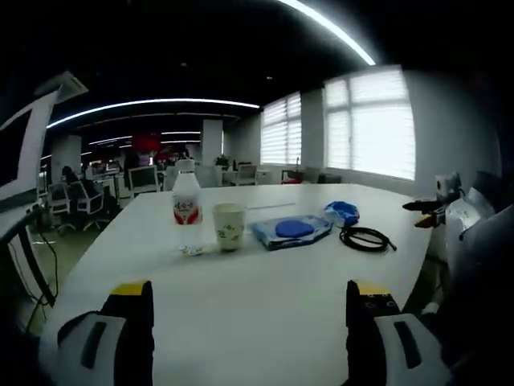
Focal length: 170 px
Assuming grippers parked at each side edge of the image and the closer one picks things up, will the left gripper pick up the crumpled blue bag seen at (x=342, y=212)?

no

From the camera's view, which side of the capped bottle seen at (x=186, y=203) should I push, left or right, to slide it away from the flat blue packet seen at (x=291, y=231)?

right

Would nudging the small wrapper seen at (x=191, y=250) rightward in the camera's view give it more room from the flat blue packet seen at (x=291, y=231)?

no

